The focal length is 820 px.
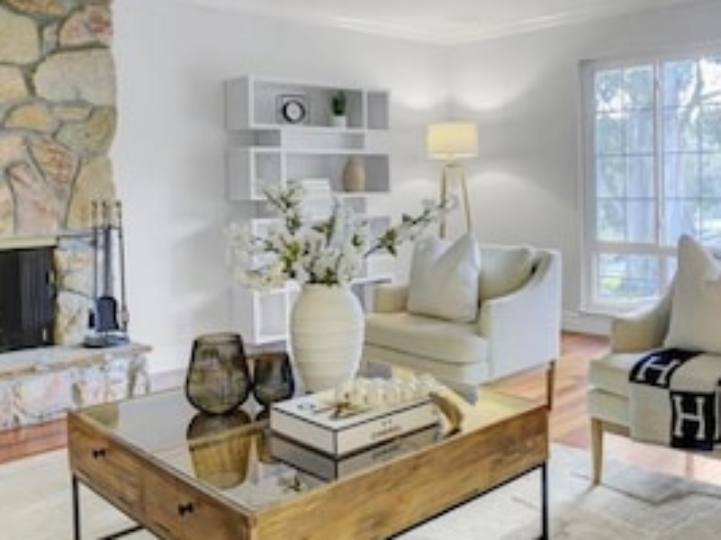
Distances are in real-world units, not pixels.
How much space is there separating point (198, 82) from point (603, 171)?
2782 mm

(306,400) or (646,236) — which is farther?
(646,236)

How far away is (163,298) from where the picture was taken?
5184 millimetres

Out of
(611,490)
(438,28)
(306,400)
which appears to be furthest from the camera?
(438,28)

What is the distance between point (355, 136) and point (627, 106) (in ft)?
6.32

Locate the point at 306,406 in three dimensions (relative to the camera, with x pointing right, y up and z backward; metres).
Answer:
(-0.13, -0.36, -2.26)

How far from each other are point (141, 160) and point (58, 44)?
0.81m

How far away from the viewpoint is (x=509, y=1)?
5205 mm

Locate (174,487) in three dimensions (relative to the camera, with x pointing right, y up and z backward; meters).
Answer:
(-0.43, -0.51, -2.08)

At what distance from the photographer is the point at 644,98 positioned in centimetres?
527

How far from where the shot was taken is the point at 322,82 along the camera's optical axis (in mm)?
5727

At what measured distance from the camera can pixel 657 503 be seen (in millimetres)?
2766

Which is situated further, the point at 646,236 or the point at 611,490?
the point at 646,236

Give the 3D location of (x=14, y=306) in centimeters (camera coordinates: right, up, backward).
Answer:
(-176, -17, -461)

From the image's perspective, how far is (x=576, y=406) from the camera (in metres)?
4.02

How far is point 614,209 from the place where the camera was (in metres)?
5.54

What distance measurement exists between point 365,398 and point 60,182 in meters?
2.99

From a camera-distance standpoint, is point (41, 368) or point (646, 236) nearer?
point (41, 368)

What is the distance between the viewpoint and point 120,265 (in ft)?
16.0

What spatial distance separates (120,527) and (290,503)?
1.27 metres

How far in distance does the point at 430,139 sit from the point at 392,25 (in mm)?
916

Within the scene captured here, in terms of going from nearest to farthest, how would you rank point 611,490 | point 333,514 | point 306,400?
point 333,514 < point 306,400 < point 611,490

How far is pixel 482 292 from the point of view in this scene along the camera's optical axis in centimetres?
419
